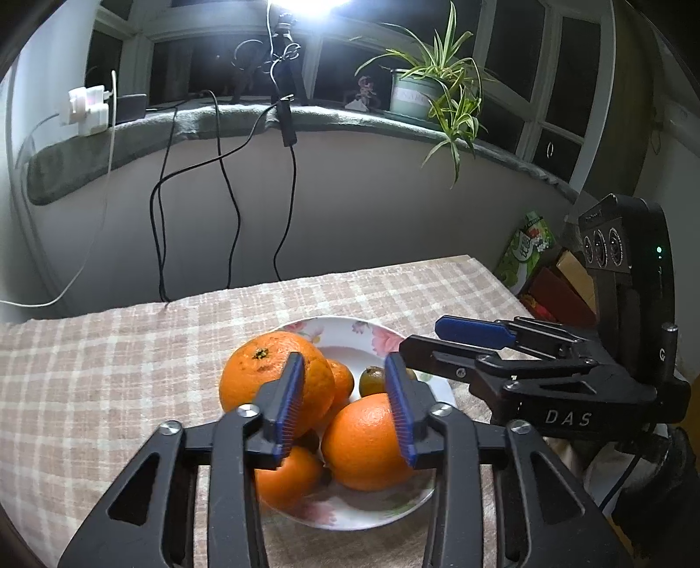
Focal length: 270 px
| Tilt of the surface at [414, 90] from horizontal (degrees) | 86 deg |
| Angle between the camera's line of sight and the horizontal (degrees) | 38 deg |
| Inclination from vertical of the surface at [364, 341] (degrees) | 57 deg |
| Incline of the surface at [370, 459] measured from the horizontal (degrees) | 36 deg |
